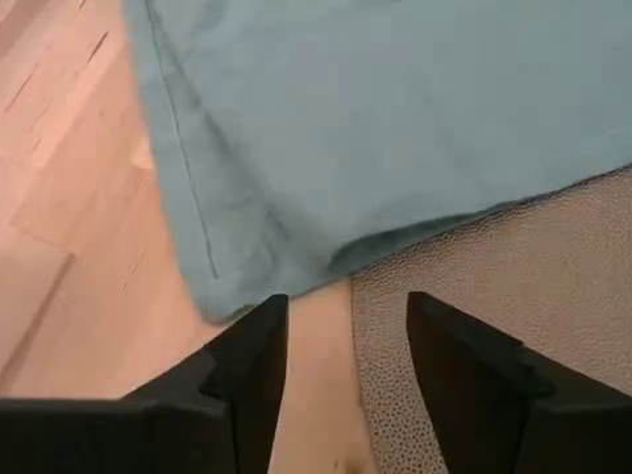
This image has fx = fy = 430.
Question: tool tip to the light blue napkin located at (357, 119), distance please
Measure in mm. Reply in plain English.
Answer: It's 98 millimeters.

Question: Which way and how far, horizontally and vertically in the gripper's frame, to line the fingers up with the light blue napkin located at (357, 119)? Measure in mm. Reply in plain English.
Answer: You'd move 9 millimeters right and 43 millimeters up.

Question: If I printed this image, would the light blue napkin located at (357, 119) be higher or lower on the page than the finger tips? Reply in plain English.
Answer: In the image, the light blue napkin located at (357, 119) appears higher than the finger tips.

